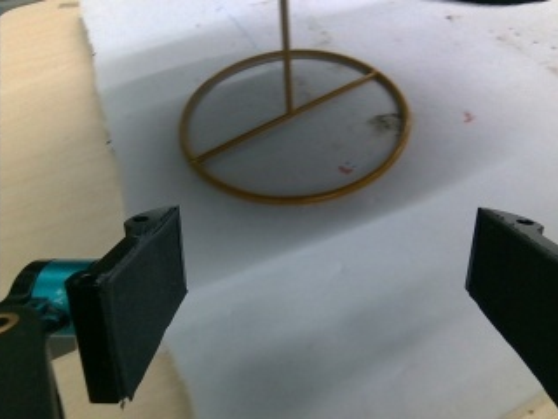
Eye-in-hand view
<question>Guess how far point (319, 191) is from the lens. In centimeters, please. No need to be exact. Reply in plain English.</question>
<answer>From the viewpoint of this photo, point (319, 191) is 23 cm away.</answer>
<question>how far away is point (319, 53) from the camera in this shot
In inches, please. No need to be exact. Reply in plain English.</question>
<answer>In this image, the depth of point (319, 53) is roughly 12 in.</answer>
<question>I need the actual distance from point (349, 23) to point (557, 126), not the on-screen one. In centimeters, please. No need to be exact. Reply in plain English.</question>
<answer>The real-world distance between point (349, 23) and point (557, 126) is approximately 20 cm.</answer>
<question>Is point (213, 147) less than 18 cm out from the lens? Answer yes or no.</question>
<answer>No.</answer>
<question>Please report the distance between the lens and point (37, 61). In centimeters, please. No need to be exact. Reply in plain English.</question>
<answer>Looking through the camera, point (37, 61) is about 39 cm away.</answer>
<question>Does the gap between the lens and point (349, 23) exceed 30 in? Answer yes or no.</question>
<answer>No.</answer>
